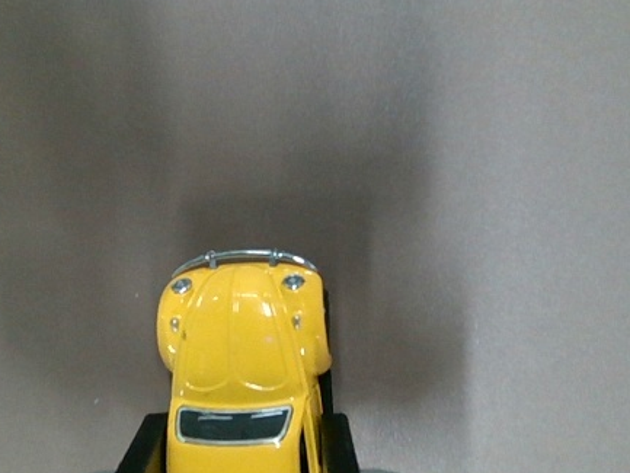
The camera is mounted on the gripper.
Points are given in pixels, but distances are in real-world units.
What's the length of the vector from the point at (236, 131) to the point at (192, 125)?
1.3 cm
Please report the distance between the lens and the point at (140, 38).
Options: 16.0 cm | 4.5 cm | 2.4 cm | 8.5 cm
16.0 cm
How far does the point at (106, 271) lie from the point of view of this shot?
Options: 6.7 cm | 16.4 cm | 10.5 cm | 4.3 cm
16.4 cm
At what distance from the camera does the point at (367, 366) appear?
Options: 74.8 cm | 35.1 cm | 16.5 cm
16.5 cm
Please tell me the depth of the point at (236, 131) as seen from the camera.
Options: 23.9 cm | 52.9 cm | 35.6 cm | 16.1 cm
16.1 cm
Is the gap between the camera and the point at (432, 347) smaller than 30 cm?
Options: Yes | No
Yes
